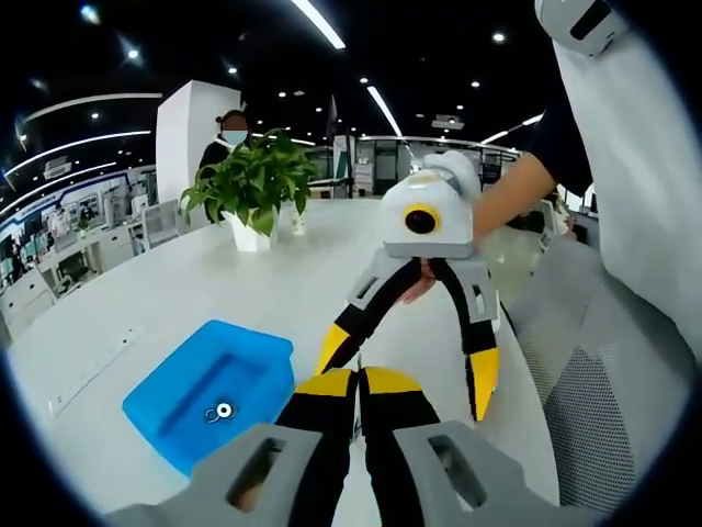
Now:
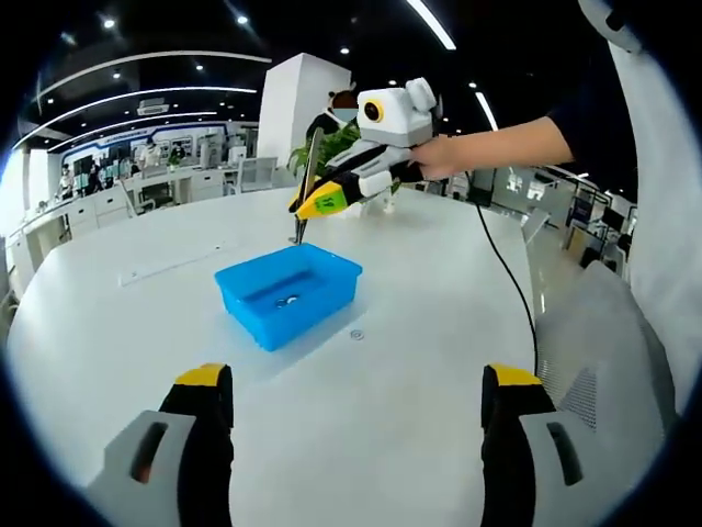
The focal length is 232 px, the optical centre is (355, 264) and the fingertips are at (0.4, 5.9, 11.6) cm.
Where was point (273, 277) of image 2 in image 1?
[191, 377]
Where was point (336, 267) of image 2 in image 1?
[261, 348]
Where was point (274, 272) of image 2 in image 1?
[191, 371]
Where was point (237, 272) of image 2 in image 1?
[147, 390]
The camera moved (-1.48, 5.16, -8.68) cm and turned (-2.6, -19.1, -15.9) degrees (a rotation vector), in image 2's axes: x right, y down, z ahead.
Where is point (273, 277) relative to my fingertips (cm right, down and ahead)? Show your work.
Match in image 1: (191, 377)
Lens distortion: too large to triangulate
Estimated depth ≈ 33.2 cm
Right of the camera ≈ -12.2 cm
Down from the camera ≈ 1.9 cm
Offset = (right, down, depth) - fingertips = (-12.2, 1.9, 33.2) - (0.4, 5.9, 11.6) = (-12.6, -4.0, 21.6) cm
Is that point where the fingertips would close? no
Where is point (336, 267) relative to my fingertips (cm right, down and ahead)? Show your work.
Match in image 1: (261, 348)
Lens distortion: noticeable, but triangulation still works here
With the camera's turn undone = (261, 348) rotated by (2.6, 19.1, 15.9) degrees = (327, 314)
Disparity in y = 314 - 267 = 47 px
Pixels from centre = 314 - 264 = 50 px
Depth = (focal length * move down - pixels from centre * move ahead) / disparity = (232 * 5.16 - 50 * (-8.68)) / 47 = (1197.12 - (-434)) / 47 = 1631.12 / 47 = 34.7 cm
Right of the camera = (x - centre x) * depth / focal length = (336 - 355) * 34.7 / 232 = -2.8 cm
Down from the camera = (y - centre y) * depth / focal length = (267 - 264) * 34.7 / 232 = 0.4 cm
Offset = (right, down, depth) - fingertips = (-2.8, 0.4, 34.7) - (0.4, 5.9, 11.6) = (-3.2, -5.5, 23.1) cm
Is that point where the fingertips would close? no
